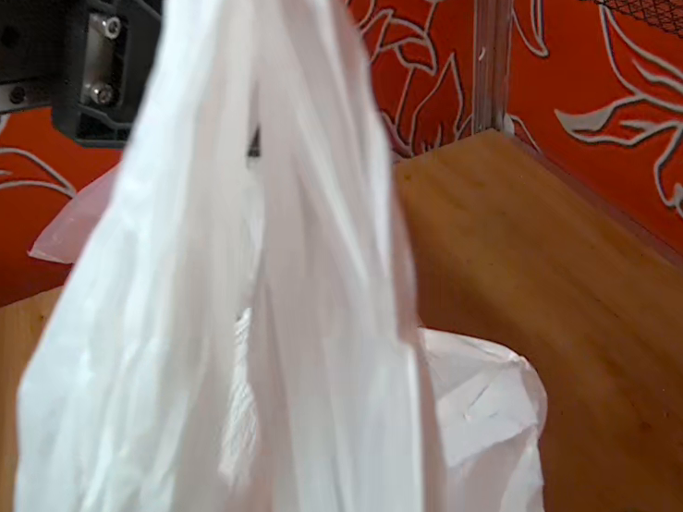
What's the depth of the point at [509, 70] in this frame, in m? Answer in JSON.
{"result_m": 0.843}
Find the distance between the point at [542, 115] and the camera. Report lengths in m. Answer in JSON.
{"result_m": 0.814}
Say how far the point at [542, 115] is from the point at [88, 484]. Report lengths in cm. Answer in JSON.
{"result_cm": 80.9}
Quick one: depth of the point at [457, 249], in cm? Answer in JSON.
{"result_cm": 70.0}
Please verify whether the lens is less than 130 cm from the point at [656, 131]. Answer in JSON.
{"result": true}
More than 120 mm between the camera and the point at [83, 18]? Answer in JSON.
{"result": true}
